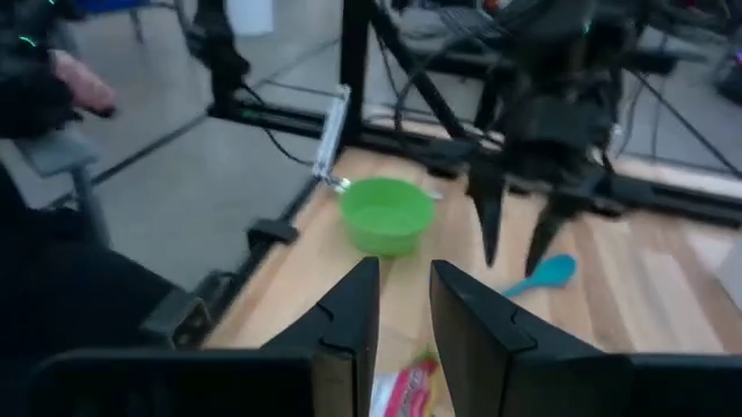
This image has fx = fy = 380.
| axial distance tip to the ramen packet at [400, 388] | 3.3in |
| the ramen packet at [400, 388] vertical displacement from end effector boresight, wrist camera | Down: 5.1in |
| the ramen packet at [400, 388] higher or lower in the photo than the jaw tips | Lower |
